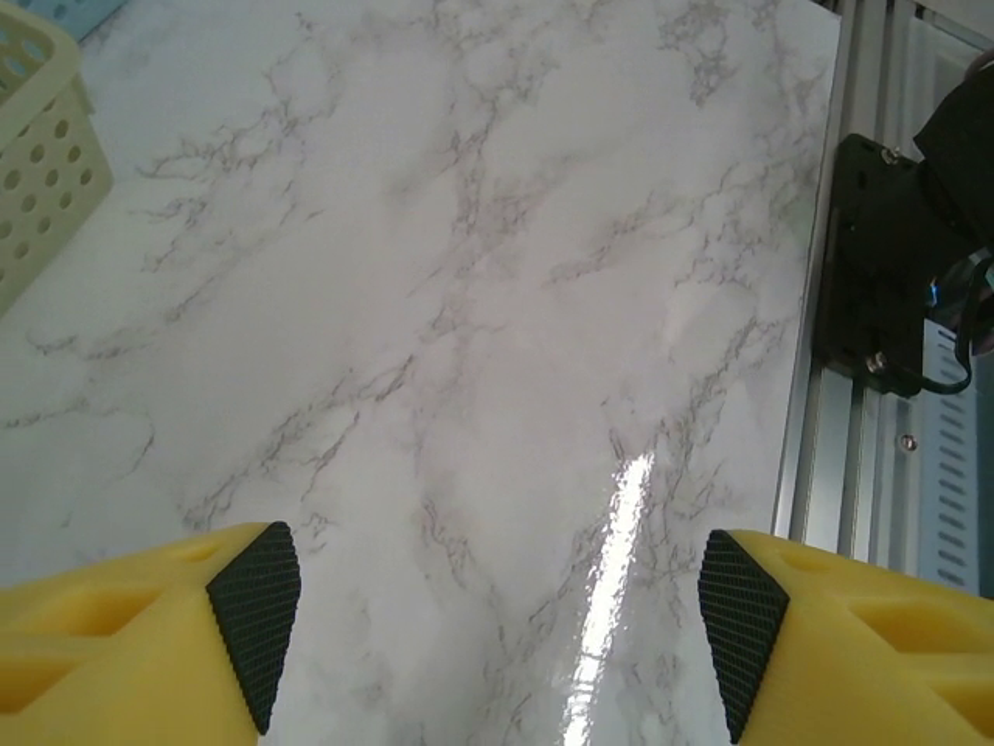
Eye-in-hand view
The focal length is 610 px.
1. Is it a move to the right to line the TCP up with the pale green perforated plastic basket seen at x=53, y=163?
No.
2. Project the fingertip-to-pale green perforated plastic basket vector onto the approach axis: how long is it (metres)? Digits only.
0.182
